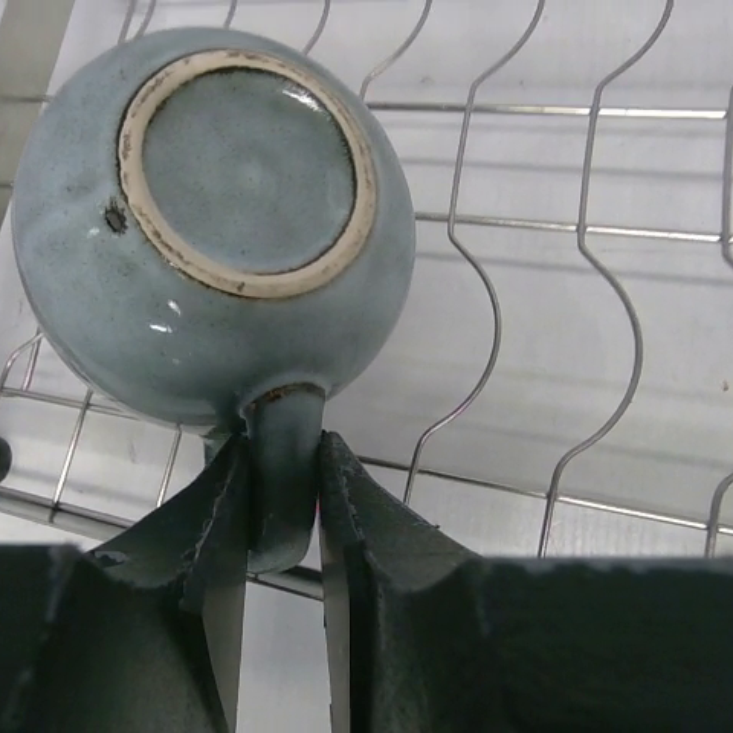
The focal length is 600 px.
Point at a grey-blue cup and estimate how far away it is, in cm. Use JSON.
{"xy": [213, 214], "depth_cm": 11.3}
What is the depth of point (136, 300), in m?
0.111
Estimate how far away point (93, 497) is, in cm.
24.8
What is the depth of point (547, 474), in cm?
20.5
